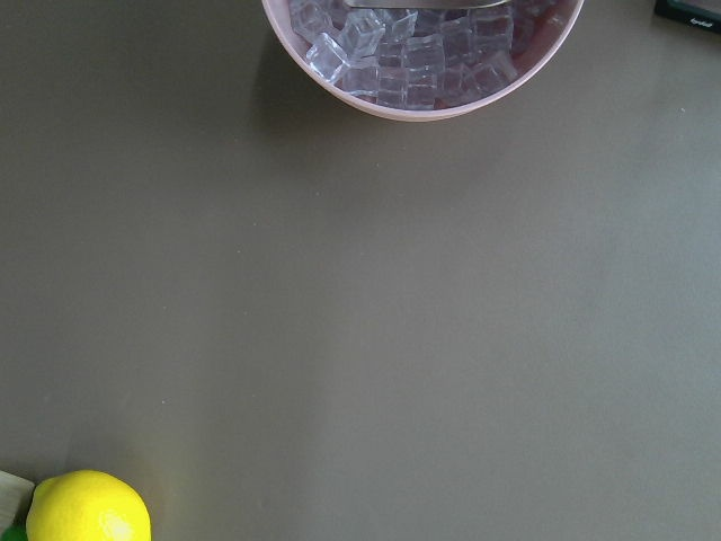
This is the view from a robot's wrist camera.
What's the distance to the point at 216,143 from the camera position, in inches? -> 16.1 in.
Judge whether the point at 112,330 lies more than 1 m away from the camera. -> no
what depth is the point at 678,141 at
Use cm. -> It's 39.9 cm away.
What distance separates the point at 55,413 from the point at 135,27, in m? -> Looks like 0.312 m.
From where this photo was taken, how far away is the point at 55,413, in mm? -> Looks like 413 mm.
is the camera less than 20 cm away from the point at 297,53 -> no
